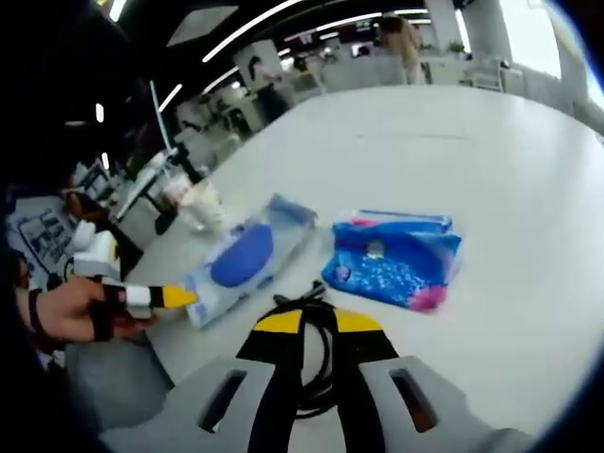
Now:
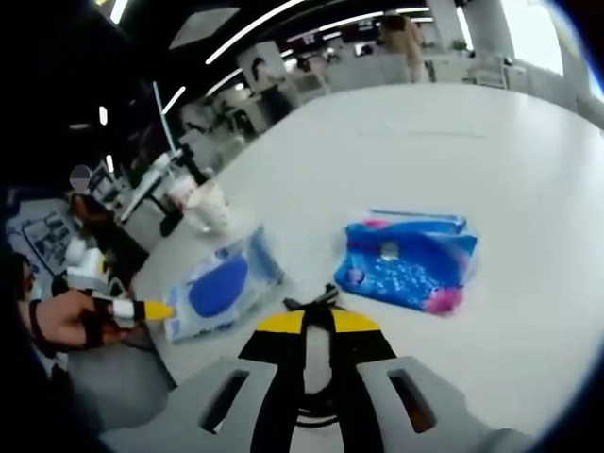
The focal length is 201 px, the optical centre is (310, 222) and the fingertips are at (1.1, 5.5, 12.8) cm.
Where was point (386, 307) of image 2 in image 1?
[371, 303]
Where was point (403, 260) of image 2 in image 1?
[388, 259]
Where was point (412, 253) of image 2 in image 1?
[398, 252]
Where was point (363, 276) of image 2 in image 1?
[350, 273]
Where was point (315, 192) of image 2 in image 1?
[306, 191]
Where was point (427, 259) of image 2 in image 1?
[413, 257]
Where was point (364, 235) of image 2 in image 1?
[351, 234]
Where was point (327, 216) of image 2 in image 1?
[316, 215]
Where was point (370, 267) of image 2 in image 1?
[356, 265]
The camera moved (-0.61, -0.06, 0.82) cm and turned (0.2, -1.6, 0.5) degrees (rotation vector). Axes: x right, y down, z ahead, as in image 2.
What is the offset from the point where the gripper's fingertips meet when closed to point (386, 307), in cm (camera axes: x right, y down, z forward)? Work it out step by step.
In image 1: (371, 303)
Lens distortion: too large to triangulate
Depth by eye: about 16.2 cm
Right of the camera: about 6.9 cm
Down from the camera: about 7.7 cm
From the fingertips = (right, down, depth) - fingertips = (6.9, 7.7, 16.2) - (1.1, 5.5, 12.8) = (5.8, 2.2, 3.4) cm
Is that point where the fingertips would close? no
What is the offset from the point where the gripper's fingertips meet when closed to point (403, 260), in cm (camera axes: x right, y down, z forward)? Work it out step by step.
In image 1: (388, 259)
Lens distortion: small
Without the rotation = (388, 259) rotated by (-0.2, 1.6, -0.5) degrees = (395, 259)
Parallax in x = 395 - 403 = -8 px, too small to triangulate
Depth by eye: about 17.6 cm
Right of the camera: about 9.0 cm
Down from the camera: about 3.7 cm
From the fingertips = (right, down, depth) - fingertips = (9.0, 3.7, 17.6) - (1.1, 5.5, 12.8) = (7.9, -1.8, 4.8) cm
Is that point where the fingertips would close? no
